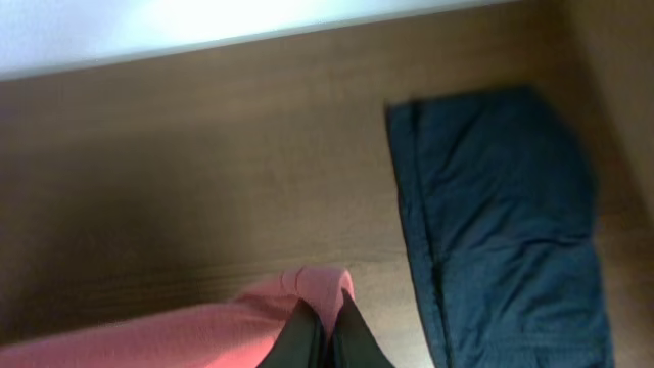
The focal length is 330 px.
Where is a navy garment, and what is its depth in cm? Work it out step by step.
Location: (494, 174)
Edge pixels: (408, 249), (593, 222)
Apparent size = sqrt((593 - 408)^2 + (249 - 222)^2) = 187 px
Real size: about 28.0 cm
Distance = focal length * real size / apparent size = 330 * 28.0 / 187 = 49.4 cm
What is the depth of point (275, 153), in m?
0.537
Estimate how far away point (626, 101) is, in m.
0.526
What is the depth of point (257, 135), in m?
0.545
